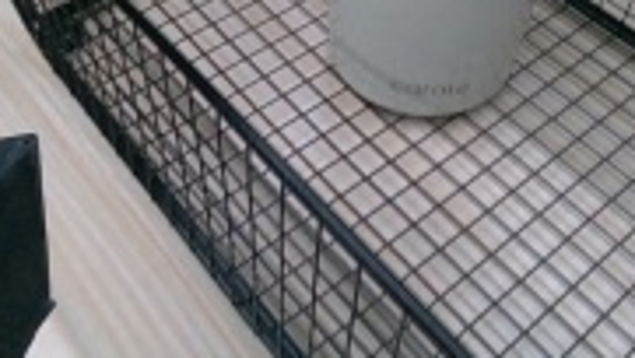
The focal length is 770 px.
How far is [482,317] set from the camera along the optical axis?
0.855 ft

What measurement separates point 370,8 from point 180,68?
0.099m

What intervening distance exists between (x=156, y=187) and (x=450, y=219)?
0.109 m

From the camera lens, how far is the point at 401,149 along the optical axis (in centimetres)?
30.2

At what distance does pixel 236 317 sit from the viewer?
0.858ft

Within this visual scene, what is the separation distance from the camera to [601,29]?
0.344 m

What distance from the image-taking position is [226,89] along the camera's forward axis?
1.047 ft

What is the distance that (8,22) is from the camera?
340 millimetres

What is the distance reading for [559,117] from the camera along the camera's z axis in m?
0.312

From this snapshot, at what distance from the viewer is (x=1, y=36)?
335mm

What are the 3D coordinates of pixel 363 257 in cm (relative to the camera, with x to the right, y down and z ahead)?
(0.9, 1.6, 15.7)

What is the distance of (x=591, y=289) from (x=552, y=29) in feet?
0.426

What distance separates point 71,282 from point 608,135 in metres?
0.213

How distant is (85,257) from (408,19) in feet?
0.464

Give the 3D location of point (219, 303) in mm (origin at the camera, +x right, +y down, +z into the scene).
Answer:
(-34, 42, 264)

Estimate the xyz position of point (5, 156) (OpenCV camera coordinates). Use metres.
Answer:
(-0.034, -0.003, 0.083)

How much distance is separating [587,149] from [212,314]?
15.8cm

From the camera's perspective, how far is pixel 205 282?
26.8 cm
